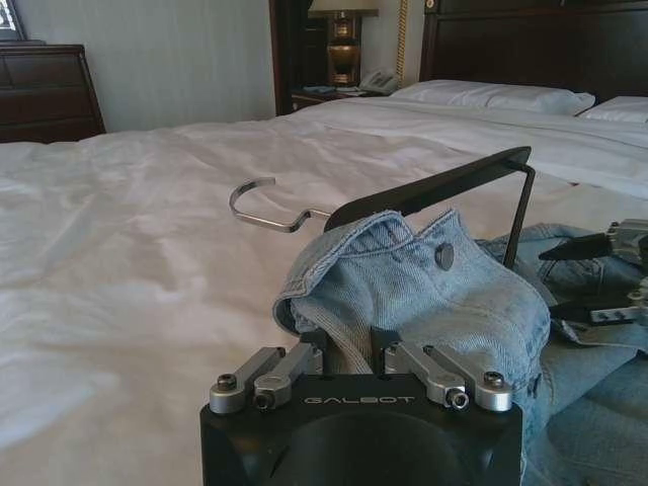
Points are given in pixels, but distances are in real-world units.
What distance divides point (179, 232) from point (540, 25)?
1908 mm

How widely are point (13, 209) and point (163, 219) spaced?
0.299m

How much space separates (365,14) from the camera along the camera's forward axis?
2.437 meters

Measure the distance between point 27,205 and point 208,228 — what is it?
0.399m

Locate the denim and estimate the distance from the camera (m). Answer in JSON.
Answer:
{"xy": [405, 285], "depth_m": 0.243}

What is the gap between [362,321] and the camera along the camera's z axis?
224mm

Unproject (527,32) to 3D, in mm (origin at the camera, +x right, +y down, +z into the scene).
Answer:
(928, -993, 1823)

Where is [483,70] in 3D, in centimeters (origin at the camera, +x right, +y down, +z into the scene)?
(81.1, -91.5, 203.9)

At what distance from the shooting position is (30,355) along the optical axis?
0.387m

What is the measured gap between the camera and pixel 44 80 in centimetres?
230.5

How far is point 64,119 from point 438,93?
87.24 inches

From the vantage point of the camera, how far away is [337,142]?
123.7 centimetres

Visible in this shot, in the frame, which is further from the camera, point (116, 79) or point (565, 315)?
point (116, 79)

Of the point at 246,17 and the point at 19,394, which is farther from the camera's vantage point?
the point at 246,17

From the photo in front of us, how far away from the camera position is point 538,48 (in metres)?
1.806

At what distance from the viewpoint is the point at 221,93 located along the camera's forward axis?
3.434m

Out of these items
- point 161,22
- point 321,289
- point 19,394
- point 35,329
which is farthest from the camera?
point 161,22

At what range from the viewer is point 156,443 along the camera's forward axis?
1.006 feet
